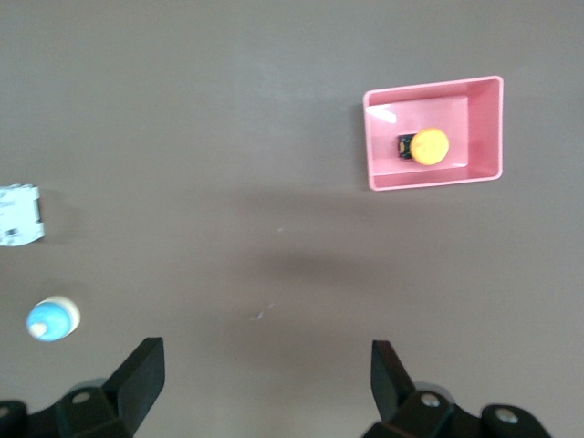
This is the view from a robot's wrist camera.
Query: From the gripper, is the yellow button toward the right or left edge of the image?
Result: right
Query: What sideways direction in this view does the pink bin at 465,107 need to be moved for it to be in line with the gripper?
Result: left
